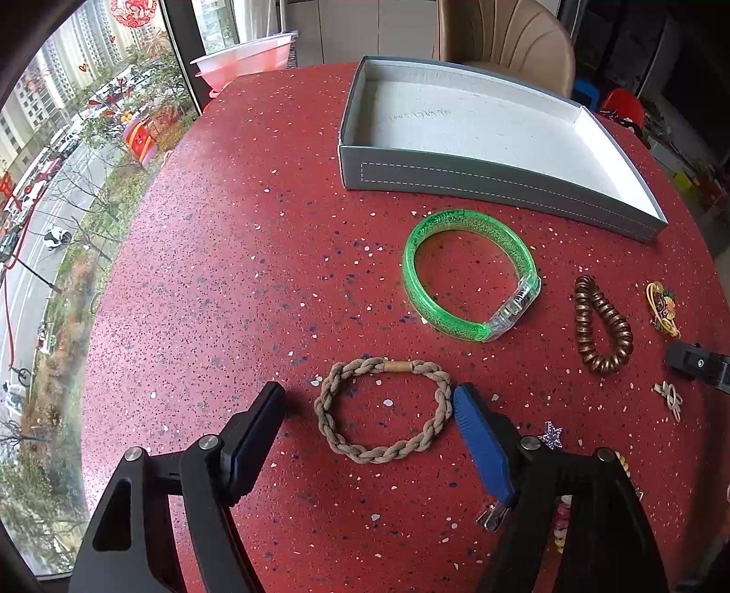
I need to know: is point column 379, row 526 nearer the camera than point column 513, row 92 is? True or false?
true
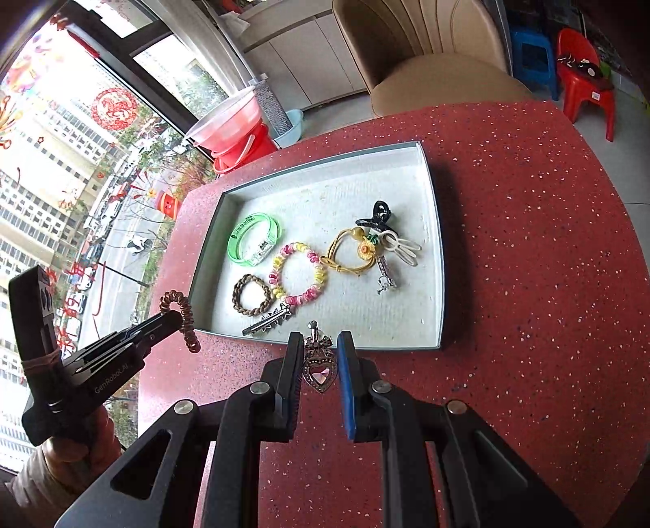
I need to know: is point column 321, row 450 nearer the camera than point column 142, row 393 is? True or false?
true
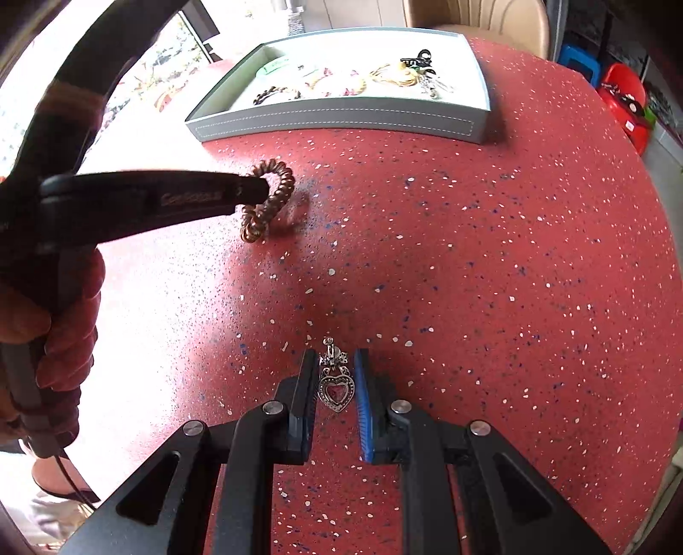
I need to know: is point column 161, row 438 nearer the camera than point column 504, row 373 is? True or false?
false
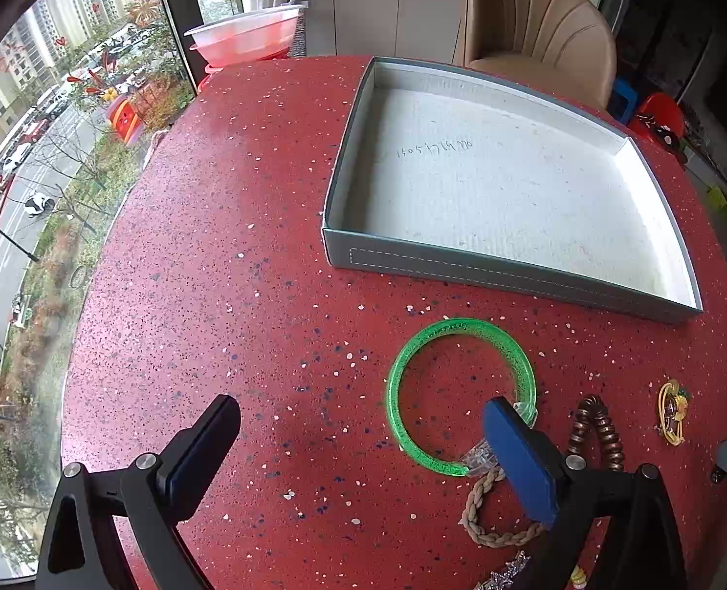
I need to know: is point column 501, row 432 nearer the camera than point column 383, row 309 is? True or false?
true
